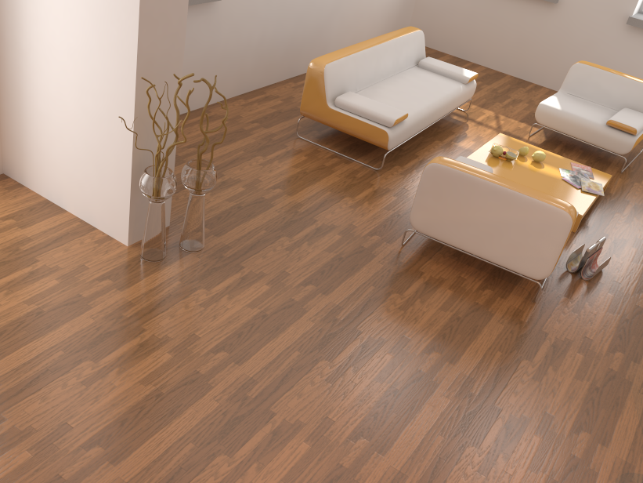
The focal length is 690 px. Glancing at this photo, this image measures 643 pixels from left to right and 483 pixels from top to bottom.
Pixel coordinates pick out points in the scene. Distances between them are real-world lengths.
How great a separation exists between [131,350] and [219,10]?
3291mm

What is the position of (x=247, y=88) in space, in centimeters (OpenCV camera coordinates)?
(-69, -140, 637)

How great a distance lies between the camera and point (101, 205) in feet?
13.0

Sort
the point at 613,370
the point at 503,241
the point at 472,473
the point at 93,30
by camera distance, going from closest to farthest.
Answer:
the point at 472,473 → the point at 93,30 → the point at 613,370 → the point at 503,241

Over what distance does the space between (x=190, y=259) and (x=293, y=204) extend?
102cm

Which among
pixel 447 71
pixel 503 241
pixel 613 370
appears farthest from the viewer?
pixel 447 71

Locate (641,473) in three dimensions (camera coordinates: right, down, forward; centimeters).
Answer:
(147, 106, 326)

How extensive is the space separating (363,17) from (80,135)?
4662 millimetres

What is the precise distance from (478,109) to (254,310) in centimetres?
433

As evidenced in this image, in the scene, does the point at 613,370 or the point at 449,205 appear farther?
the point at 449,205

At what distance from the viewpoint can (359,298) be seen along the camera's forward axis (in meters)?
3.99

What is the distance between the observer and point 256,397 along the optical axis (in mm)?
3177

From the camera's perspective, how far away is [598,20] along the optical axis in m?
7.72

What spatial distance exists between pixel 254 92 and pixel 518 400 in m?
3.96

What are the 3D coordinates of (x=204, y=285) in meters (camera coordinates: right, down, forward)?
(-0.65, 0.24, 3.81)

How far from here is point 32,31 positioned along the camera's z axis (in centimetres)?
375

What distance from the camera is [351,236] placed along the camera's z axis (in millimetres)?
4555

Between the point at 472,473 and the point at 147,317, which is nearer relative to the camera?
the point at 472,473

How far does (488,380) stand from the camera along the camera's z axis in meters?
3.60

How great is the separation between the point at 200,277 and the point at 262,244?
1.78ft

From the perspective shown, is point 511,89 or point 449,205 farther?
point 511,89

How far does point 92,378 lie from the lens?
10.1 feet

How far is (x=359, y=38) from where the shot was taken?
786 cm
